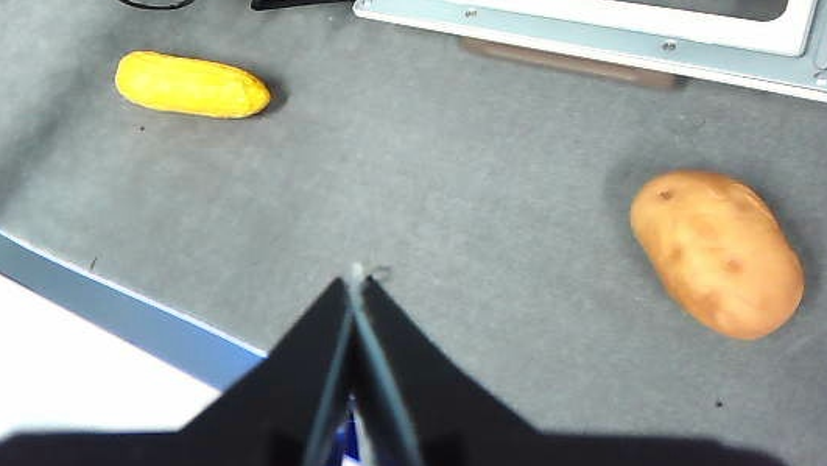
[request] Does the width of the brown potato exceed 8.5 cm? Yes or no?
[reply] No
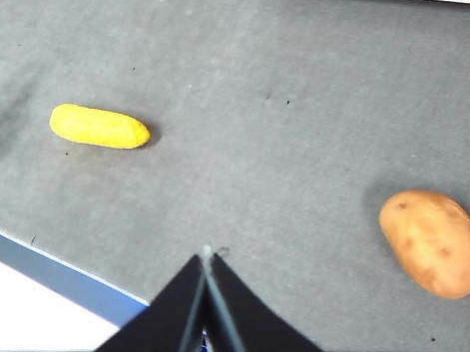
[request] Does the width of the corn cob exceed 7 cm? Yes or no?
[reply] No
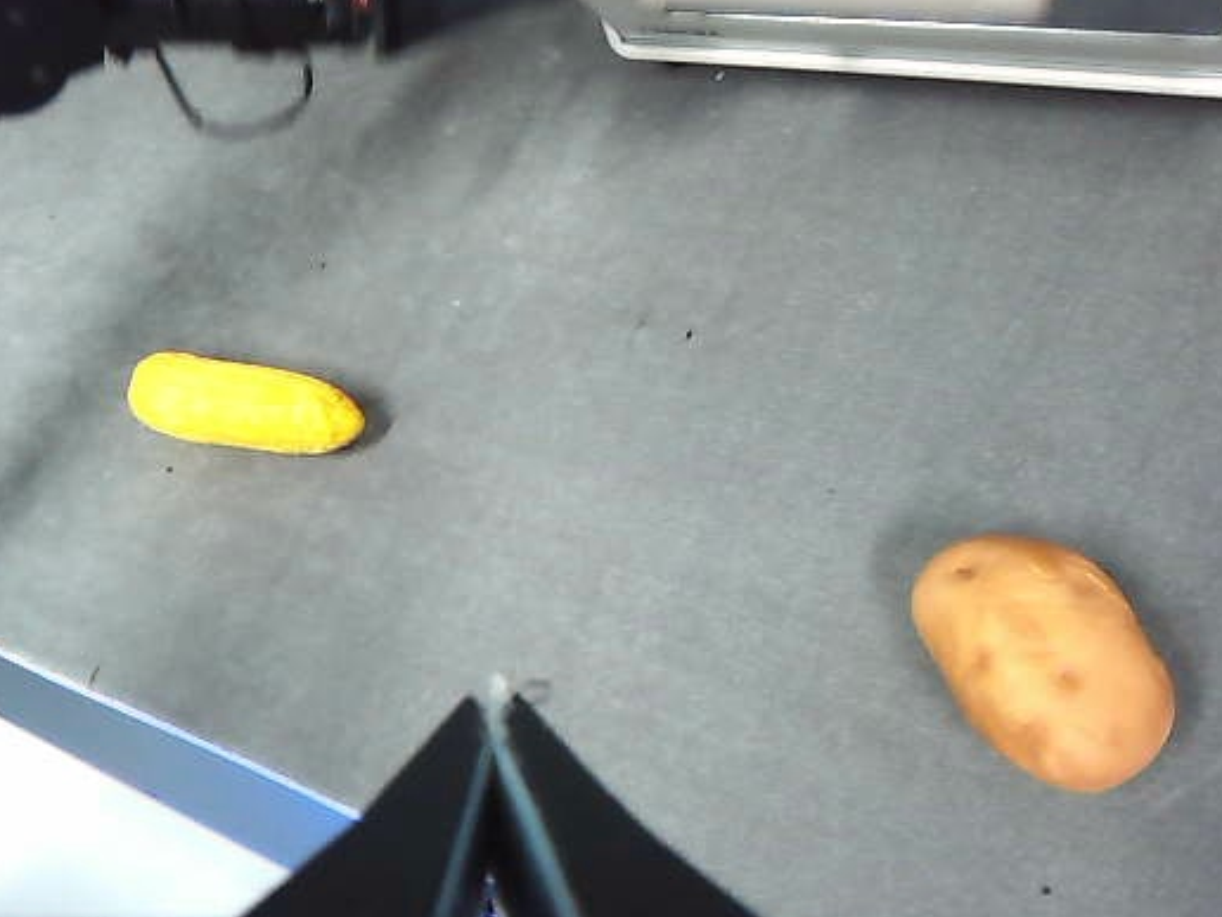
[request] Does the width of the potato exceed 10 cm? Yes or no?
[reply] No
